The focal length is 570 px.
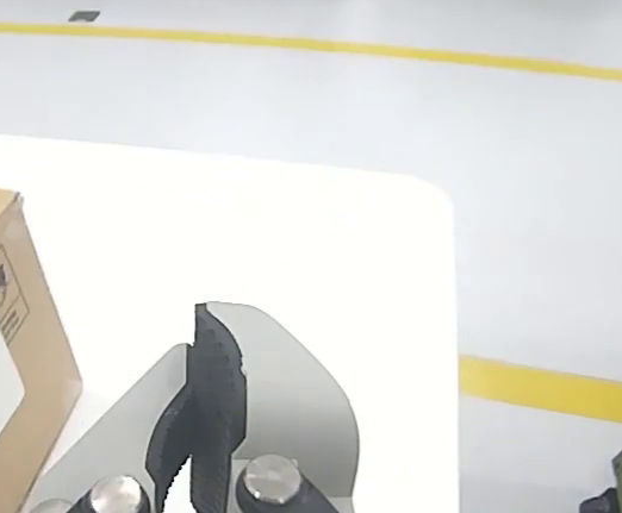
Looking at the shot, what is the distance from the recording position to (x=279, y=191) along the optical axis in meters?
0.560

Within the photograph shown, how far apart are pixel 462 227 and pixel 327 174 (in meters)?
1.049

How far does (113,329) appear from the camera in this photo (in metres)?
0.418

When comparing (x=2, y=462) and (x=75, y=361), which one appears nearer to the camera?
(x=2, y=462)

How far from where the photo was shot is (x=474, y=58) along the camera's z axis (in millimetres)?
2312

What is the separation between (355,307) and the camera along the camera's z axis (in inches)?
17.98

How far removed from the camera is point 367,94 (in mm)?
2053

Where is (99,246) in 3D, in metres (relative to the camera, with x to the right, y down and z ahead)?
(-0.189, -0.009, 0.486)

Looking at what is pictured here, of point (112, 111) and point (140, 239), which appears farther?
point (112, 111)

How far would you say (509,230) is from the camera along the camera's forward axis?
1.582 m

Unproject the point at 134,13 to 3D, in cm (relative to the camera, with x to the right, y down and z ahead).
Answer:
(-75.0, -100.3, 243.2)

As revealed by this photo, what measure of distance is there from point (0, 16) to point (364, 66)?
1.528 m

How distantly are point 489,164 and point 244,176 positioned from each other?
4.457 feet

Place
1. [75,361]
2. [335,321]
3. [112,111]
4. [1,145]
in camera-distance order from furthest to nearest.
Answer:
[112,111], [1,145], [335,321], [75,361]

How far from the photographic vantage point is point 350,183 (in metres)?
0.577

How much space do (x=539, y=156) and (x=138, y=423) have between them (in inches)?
75.18

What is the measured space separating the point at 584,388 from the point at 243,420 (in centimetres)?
127.8

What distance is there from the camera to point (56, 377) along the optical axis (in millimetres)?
333

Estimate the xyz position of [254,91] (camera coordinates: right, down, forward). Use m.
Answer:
(-0.212, -0.546, 2.011)

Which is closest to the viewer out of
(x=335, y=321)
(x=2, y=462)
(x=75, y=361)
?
(x=2, y=462)

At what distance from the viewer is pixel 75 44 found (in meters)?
2.205

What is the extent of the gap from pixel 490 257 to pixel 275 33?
1.342 meters
